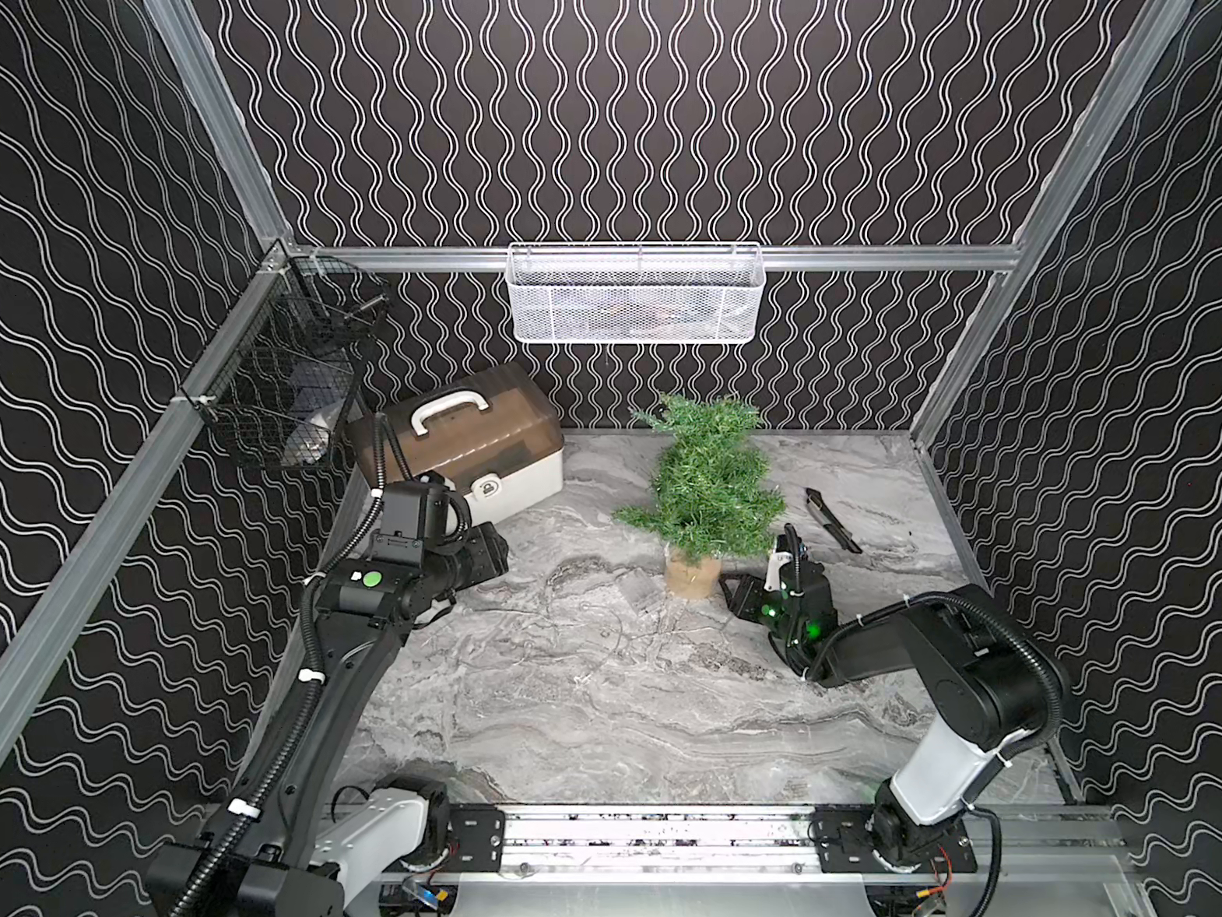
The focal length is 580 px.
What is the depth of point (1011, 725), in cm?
48.2
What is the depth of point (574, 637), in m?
0.938
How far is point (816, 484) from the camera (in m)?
1.155
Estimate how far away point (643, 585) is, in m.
0.994
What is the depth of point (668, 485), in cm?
79.2
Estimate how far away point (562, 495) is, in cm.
112.0
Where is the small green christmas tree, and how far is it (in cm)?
(713, 499), 76.1 cm
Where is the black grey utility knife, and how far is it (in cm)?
(818, 509), 108.7 cm
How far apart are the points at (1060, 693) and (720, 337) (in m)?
0.644
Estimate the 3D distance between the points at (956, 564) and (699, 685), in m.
0.525
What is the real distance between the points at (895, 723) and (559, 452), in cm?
67.8
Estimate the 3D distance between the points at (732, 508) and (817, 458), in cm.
47.4
